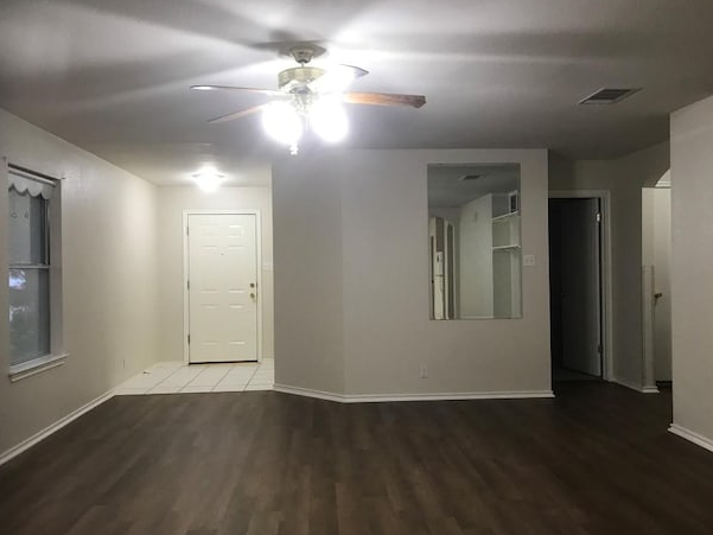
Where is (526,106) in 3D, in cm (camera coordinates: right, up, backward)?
(117, 111, -375)

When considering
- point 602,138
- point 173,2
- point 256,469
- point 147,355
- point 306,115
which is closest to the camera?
point 173,2

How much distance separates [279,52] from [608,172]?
14.4 ft

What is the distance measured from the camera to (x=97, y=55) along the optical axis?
278 centimetres

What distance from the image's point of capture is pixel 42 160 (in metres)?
4.15

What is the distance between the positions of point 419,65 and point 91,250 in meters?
3.63

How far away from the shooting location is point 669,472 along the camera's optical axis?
10.7 feet

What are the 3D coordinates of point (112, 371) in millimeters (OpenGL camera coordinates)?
(-2480, -1061, -5540)

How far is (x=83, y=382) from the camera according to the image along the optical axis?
15.8 ft

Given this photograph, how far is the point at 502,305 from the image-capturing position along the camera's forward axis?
5135 millimetres

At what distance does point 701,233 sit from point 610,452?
1620 millimetres

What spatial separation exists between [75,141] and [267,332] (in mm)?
3490

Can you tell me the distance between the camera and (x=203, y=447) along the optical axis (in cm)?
384

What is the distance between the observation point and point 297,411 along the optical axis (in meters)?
4.72

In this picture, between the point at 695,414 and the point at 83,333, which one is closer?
the point at 695,414

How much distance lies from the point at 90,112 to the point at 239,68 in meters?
1.40

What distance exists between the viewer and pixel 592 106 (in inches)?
148

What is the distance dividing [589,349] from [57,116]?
5655mm

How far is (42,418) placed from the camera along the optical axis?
13.3 ft

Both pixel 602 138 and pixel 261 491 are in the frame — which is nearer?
pixel 261 491

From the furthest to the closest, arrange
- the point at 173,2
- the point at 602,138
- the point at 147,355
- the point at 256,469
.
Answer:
the point at 147,355, the point at 602,138, the point at 256,469, the point at 173,2

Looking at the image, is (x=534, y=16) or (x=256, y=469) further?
(x=256, y=469)

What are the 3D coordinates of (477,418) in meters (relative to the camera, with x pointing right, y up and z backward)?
(0.99, -1.23, -4.43)
